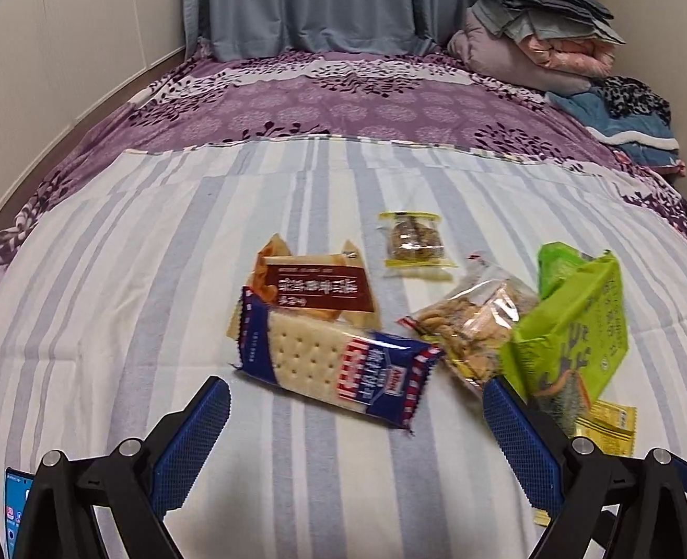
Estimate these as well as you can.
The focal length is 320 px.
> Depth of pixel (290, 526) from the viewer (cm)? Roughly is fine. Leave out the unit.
14
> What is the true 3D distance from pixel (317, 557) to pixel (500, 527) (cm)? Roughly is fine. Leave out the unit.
11
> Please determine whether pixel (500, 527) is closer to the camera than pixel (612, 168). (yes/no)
Yes.
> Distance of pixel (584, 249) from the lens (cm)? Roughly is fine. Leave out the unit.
29
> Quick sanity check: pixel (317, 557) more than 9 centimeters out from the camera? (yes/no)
Yes.
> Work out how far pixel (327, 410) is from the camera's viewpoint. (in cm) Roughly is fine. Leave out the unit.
19
